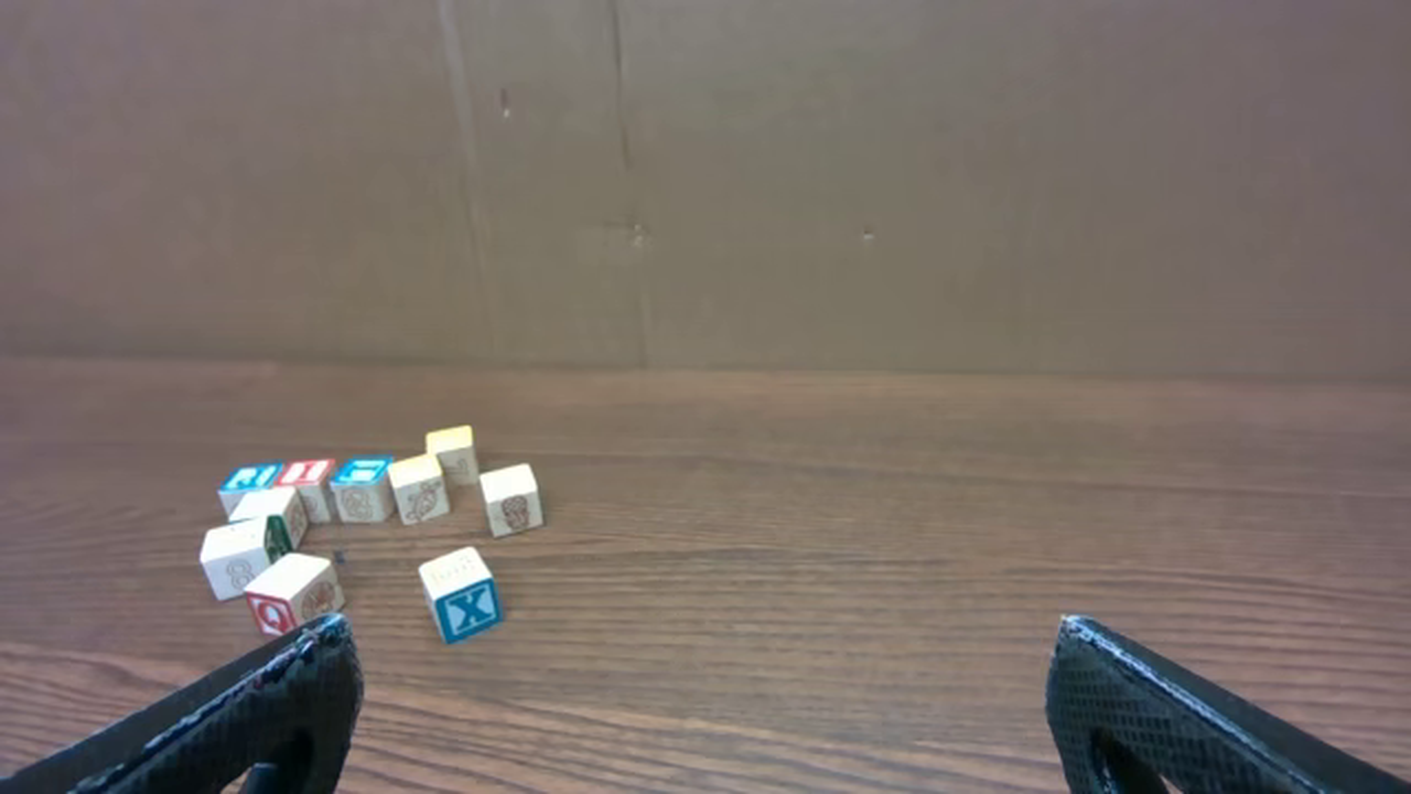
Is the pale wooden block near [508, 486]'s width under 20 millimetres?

nope

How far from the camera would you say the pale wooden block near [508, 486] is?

Looks like 0.43 metres.

